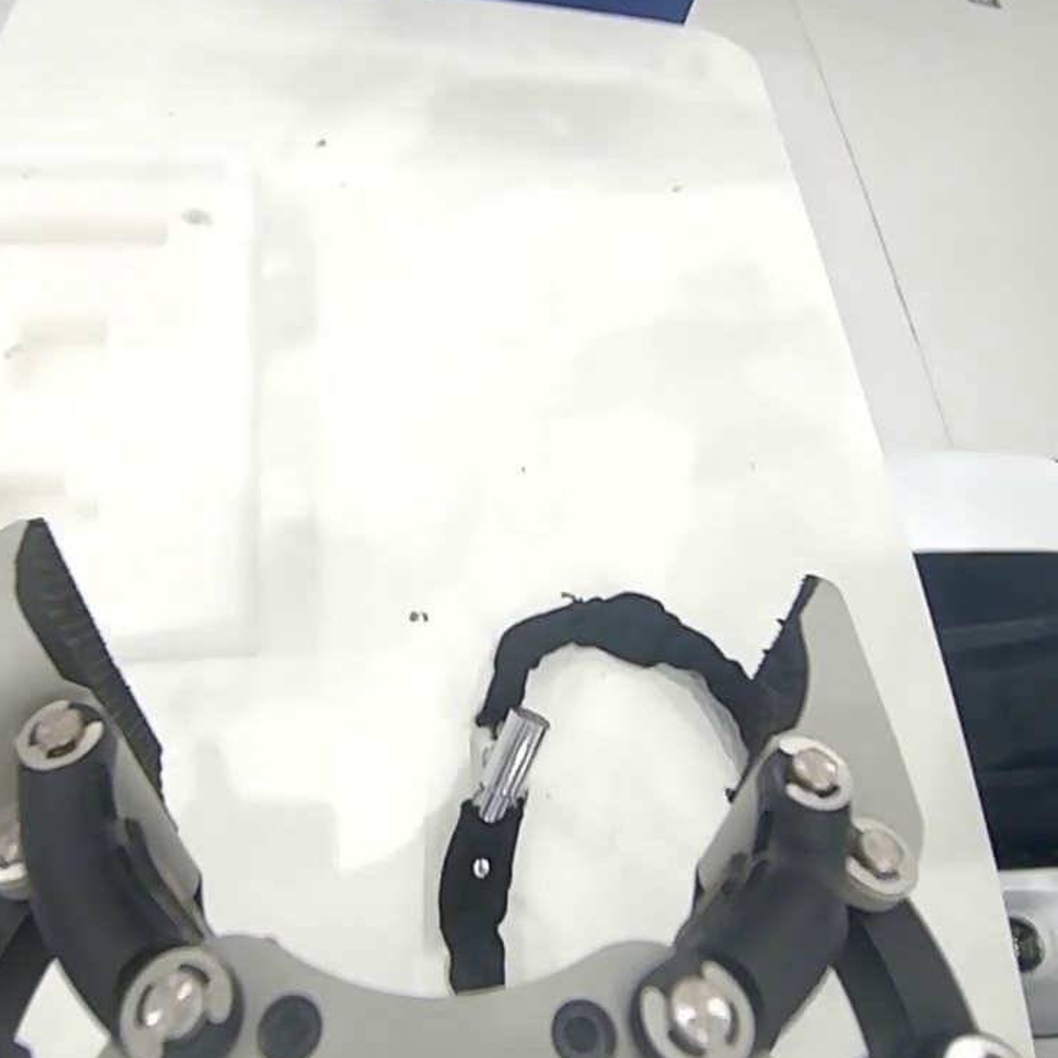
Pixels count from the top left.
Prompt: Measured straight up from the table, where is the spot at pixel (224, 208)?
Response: approx. 3.5 cm

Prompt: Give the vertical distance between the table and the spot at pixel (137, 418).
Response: approx. 3.0 cm

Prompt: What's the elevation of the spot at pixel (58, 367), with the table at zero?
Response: approx. 2.8 cm

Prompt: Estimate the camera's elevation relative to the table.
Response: approx. 33.2 cm

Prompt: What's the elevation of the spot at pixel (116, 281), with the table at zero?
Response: approx. 2.9 cm

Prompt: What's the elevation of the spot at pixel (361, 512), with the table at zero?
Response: approx. 0.0 cm

